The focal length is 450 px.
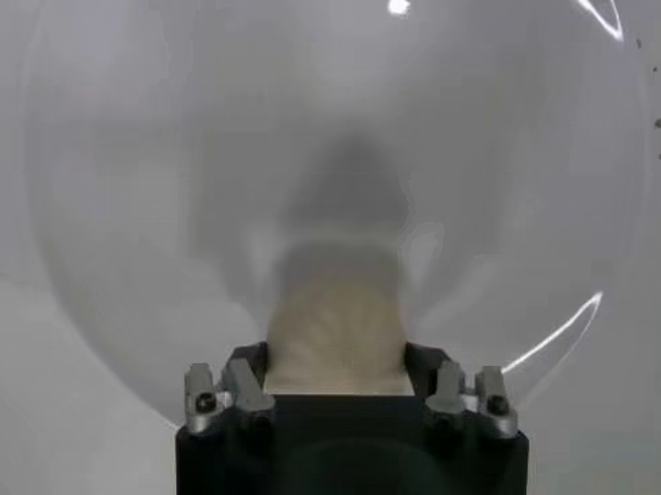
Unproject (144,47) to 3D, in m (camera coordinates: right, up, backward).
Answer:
(-0.096, 0.103, -0.228)

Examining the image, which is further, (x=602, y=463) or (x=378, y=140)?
(x=602, y=463)

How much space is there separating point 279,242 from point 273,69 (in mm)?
94

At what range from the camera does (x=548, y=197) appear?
254 millimetres

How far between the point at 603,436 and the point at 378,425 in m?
0.20

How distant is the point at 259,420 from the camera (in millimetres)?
146

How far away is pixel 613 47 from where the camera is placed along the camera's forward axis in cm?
23.7

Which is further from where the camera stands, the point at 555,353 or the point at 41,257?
the point at 555,353

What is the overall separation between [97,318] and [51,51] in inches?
5.43

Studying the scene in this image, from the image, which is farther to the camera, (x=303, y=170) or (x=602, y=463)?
(x=602, y=463)

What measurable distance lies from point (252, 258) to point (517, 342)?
0.526 feet

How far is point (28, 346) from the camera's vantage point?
0.808 ft

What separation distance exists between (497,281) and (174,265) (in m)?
0.18

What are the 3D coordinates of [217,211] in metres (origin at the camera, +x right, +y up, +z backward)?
(-0.063, 0.020, -0.246)

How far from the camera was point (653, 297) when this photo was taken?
0.897ft

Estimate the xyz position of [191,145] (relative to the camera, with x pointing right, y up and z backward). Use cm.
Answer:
(-7.6, 5.5, -24.1)

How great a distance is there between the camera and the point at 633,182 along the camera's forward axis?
0.25 m

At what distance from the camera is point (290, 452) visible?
0.14 metres

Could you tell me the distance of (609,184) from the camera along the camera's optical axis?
9.72 inches

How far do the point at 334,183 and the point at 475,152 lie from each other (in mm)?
80

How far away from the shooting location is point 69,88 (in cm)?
22.0
